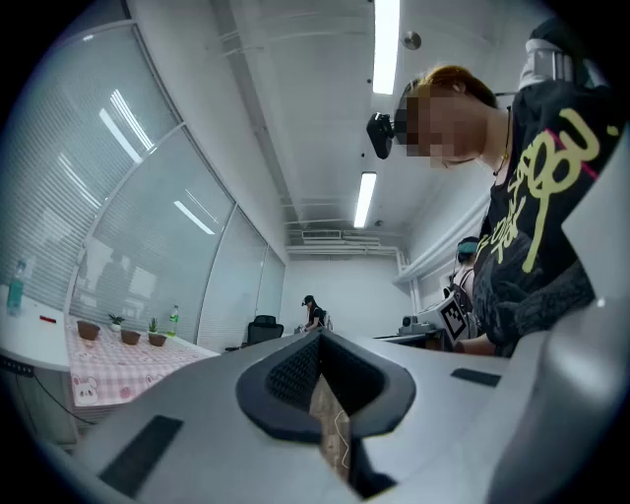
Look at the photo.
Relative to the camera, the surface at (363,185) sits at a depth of 1.9 metres.
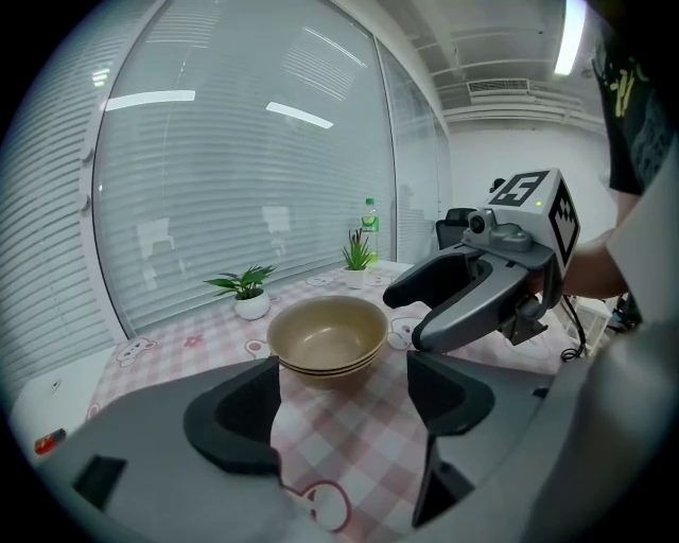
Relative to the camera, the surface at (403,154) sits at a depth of 0.8 metres.
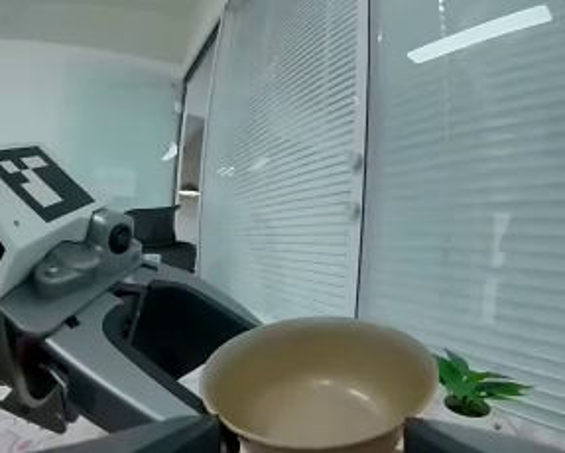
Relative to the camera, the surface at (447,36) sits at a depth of 0.4 metres.
